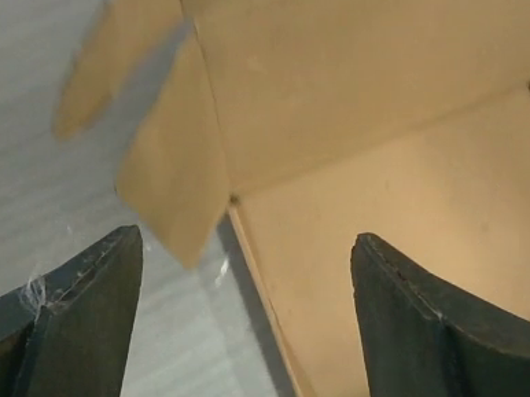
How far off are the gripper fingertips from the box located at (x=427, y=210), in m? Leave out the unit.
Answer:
0.304
